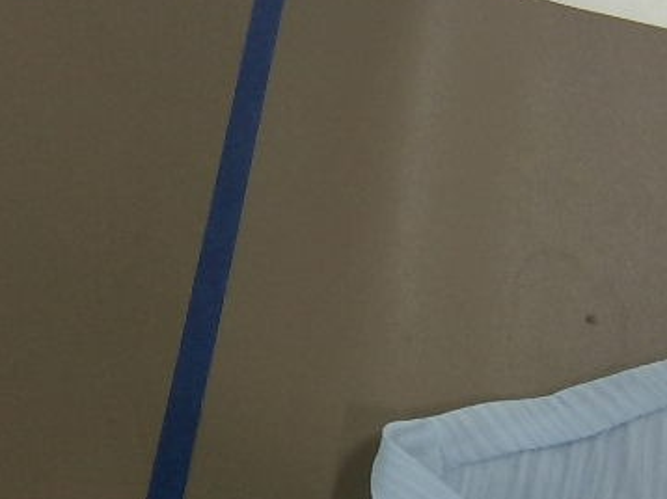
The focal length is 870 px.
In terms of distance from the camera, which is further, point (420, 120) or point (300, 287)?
point (420, 120)

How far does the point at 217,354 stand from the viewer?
25.1 cm

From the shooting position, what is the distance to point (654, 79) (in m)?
0.312

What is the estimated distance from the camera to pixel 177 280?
10.13 inches

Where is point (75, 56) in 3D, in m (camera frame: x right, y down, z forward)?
(-0.083, -0.062, 0.277)

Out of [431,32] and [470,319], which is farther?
[431,32]

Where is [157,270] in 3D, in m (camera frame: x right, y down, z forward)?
(-0.053, 0.006, 0.257)

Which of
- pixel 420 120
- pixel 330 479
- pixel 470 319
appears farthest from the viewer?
pixel 420 120

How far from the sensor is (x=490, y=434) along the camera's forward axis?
0.835ft

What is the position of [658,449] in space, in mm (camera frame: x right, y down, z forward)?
(99, 61, 265)

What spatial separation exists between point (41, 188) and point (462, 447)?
14.7cm

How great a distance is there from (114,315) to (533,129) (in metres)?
0.152

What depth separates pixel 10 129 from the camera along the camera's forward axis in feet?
0.869

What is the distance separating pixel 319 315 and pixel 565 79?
0.125 meters

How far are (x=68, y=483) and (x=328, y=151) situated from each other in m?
0.128

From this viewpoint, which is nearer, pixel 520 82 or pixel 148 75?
pixel 148 75

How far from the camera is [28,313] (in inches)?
9.70

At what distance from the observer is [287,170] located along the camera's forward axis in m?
0.275

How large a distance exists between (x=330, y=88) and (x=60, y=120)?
8.7 cm

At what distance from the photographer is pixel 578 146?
0.976 ft

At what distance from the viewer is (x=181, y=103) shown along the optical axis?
0.278 m

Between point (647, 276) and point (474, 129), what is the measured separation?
74 millimetres

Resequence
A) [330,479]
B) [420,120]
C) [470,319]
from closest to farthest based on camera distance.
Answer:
[330,479]
[470,319]
[420,120]
